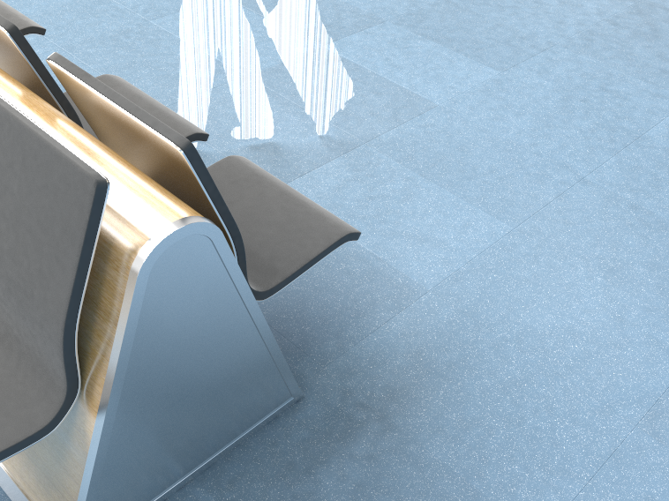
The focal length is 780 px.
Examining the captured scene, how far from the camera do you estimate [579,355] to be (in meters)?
2.36

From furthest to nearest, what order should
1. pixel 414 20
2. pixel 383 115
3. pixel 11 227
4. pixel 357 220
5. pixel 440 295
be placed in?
pixel 414 20 > pixel 383 115 > pixel 357 220 > pixel 440 295 > pixel 11 227

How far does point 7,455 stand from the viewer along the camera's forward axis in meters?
1.55

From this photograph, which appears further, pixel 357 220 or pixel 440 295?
pixel 357 220

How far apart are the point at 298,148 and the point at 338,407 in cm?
130

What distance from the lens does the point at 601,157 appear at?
324cm

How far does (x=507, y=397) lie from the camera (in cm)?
222

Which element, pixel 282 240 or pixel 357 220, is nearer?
pixel 282 240

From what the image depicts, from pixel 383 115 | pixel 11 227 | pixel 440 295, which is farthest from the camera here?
pixel 383 115

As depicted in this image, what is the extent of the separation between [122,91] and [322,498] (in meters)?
1.47

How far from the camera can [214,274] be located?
1.61 meters

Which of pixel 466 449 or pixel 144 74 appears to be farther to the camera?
pixel 144 74

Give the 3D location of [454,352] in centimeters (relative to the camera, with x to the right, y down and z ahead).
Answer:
(36, 30, 234)

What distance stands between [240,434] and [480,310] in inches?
35.1

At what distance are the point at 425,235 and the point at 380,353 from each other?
597mm

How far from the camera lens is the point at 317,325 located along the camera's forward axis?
2.38 m

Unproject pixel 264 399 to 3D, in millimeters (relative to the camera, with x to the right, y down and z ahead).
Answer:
(-182, 385, 2026)

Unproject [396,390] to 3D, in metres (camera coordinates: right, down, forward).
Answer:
(0.18, 0.40, 2.21)

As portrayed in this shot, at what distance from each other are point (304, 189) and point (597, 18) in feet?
7.82

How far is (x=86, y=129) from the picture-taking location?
243 centimetres

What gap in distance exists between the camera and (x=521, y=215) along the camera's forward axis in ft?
9.48

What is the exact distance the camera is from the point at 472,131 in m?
3.33

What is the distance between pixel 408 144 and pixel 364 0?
147 centimetres
